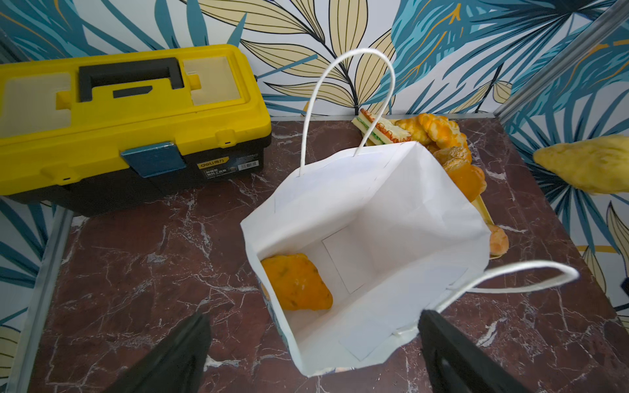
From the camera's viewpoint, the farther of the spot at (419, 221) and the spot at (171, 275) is the spot at (171, 275).
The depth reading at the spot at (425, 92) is 24.7 in.
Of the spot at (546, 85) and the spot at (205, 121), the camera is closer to the spot at (205, 121).
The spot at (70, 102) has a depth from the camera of 11.4 in.
